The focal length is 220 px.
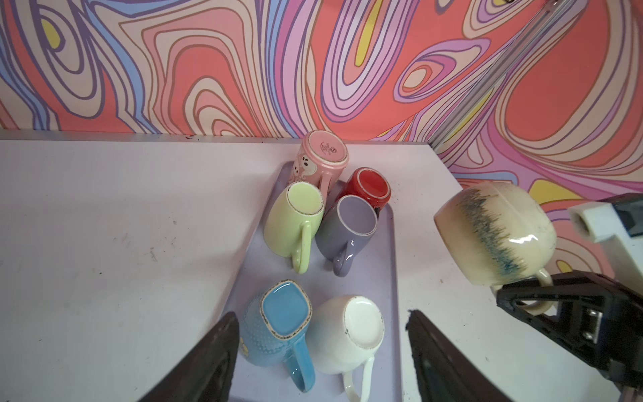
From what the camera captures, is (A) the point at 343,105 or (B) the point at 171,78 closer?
(B) the point at 171,78

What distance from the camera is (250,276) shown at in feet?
1.091

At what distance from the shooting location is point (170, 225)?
0.335 metres

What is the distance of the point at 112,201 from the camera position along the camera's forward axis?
0.325 m

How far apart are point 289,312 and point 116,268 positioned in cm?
23.5

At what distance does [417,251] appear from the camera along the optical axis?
48.9cm

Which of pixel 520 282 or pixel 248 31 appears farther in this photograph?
pixel 248 31

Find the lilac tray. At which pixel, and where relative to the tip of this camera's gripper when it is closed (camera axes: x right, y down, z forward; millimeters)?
[387,265], offset (126, 72, 344)

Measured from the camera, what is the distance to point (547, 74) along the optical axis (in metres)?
0.578

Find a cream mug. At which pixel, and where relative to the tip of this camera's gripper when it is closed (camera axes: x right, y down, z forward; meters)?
(494, 233), offset (0.164, -0.019, 0.120)

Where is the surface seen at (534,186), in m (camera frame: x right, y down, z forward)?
(0.581, -0.029, 0.617)

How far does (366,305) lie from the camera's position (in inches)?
10.48

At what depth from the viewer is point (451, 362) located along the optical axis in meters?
0.065

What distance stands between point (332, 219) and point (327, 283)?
0.101 metres

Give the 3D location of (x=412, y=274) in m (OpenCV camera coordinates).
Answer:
(0.178, 0.144, 0.450)

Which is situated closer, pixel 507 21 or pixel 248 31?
pixel 248 31

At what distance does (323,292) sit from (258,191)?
0.209 metres

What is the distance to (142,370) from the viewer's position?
243 millimetres

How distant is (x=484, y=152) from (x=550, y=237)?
2.023 ft
